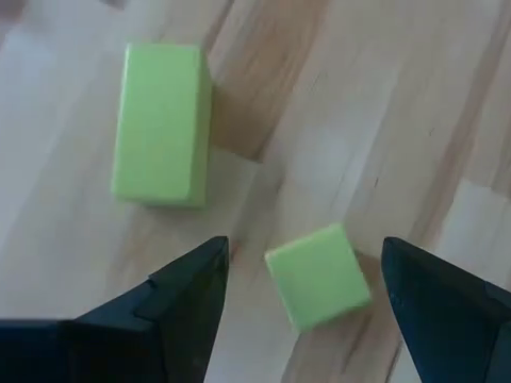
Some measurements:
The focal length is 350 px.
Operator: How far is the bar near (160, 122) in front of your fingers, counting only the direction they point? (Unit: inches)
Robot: Estimated 1.2 in.
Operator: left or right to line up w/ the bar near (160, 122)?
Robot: Left, I think.
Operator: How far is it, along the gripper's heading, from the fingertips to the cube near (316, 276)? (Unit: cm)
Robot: It's 0.6 cm.
